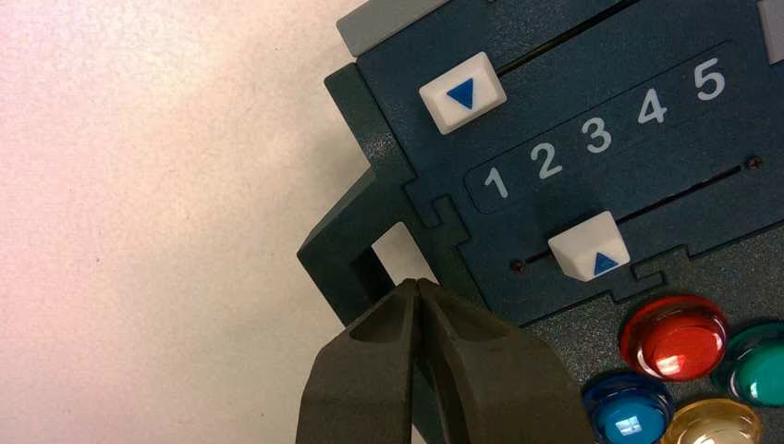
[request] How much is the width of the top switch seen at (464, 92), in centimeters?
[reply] Around 1.8 centimeters.
